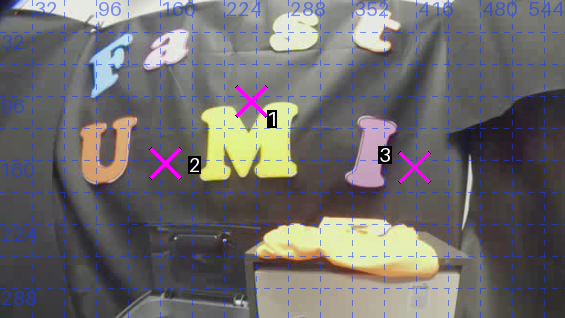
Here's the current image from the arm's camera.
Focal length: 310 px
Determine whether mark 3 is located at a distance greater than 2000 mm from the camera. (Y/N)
N.
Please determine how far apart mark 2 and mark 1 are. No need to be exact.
423 mm.
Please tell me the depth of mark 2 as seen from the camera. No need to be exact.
1190 mm.
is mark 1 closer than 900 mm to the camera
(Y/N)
N.
